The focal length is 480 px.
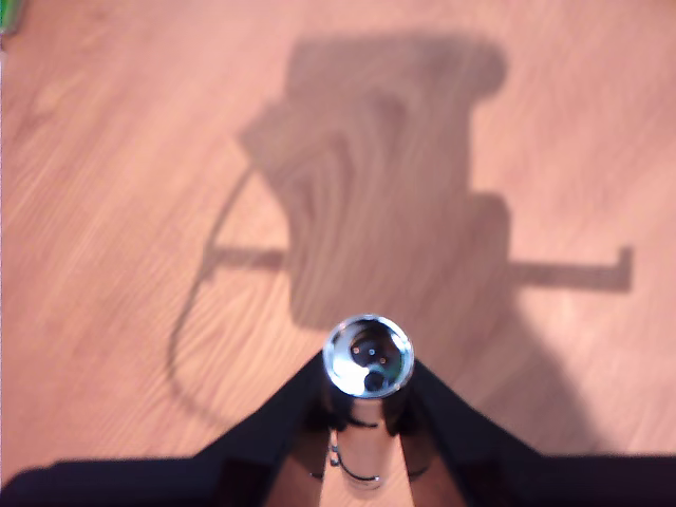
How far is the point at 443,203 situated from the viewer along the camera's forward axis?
8.34 inches

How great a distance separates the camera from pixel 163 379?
0.845 ft

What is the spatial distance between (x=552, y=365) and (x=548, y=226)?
0.059 metres

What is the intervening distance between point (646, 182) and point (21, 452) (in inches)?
14.22

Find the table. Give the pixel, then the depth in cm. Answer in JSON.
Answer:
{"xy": [127, 211], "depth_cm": 25.7}

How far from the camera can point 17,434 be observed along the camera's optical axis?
288mm

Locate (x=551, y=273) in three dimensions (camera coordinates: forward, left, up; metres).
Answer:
(0.201, -0.085, -0.004)

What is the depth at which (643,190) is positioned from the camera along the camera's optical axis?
0.626 ft

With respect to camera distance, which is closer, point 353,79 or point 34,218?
point 353,79

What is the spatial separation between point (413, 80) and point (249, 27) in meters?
0.086

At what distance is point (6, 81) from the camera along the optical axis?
27.5 centimetres

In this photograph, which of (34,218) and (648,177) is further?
(34,218)

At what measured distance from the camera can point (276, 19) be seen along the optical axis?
9.02 inches

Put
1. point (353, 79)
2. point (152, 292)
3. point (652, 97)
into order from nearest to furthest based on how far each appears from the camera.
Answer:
point (652, 97)
point (353, 79)
point (152, 292)

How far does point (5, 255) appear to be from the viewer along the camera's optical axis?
0.282 meters

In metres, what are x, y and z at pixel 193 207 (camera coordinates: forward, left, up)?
(0.246, 0.080, 0.029)

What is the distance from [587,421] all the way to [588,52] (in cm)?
15.2

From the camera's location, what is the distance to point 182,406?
255 millimetres

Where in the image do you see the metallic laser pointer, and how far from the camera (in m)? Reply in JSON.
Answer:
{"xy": [368, 353], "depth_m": 0.089}
